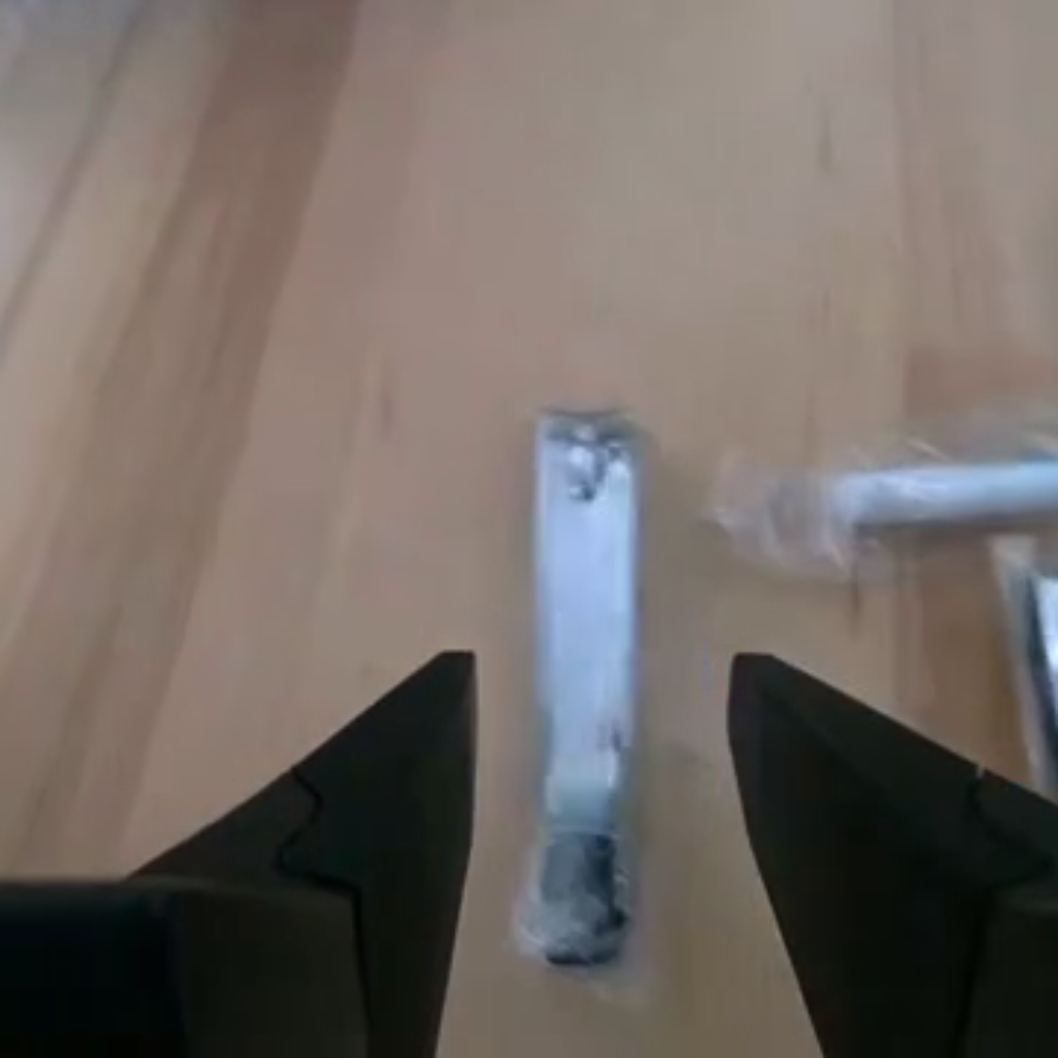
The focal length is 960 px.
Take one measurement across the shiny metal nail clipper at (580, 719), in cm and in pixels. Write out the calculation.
Actual span ≈ 8.1 cm
Edge pixels: (572, 965), (591, 416)
Span in the image = √((591 − 572)² + (965 − 416)²) = 549 px
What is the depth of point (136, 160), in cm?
18.8
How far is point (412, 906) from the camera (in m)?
0.07
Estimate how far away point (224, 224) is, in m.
0.18
